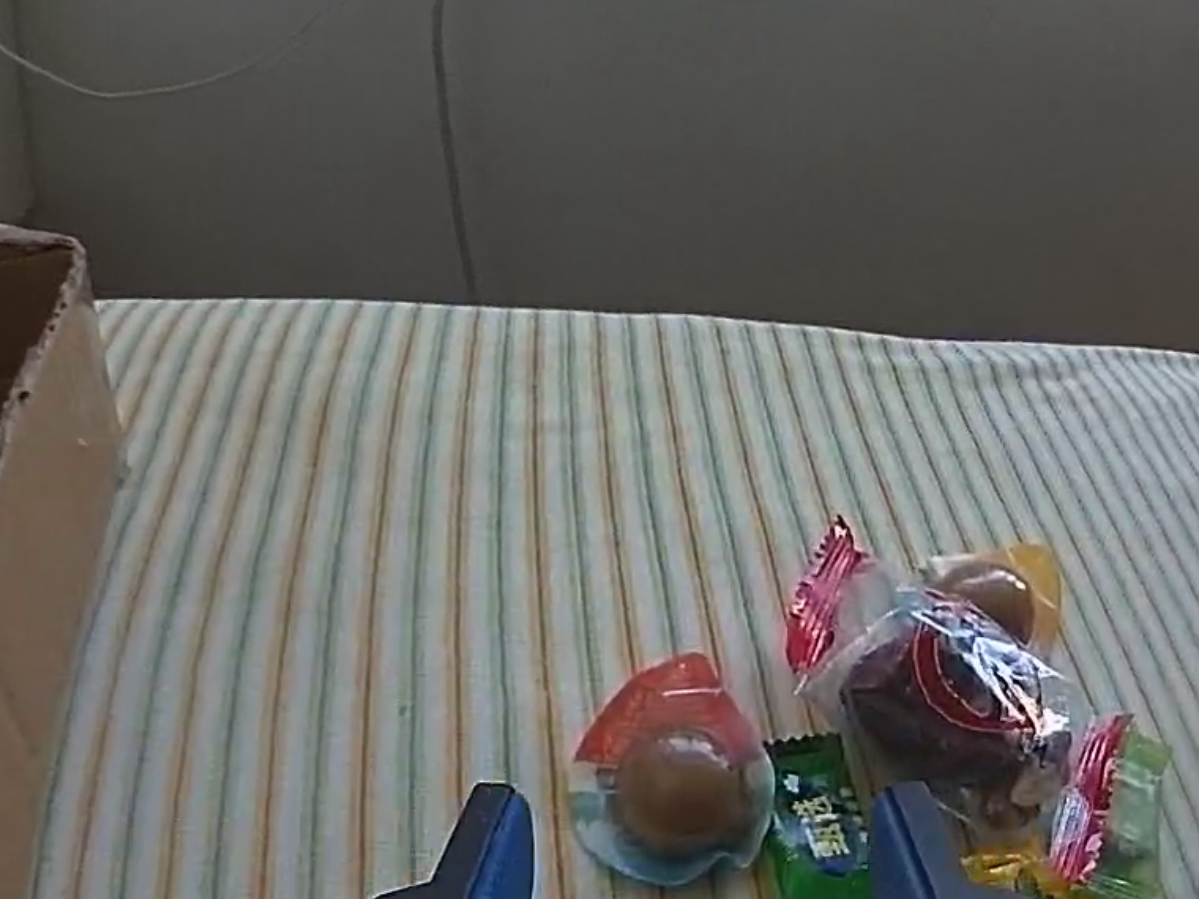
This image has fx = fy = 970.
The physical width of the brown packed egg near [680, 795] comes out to 2.5 cm.
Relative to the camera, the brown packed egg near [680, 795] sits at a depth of 17.5 cm.
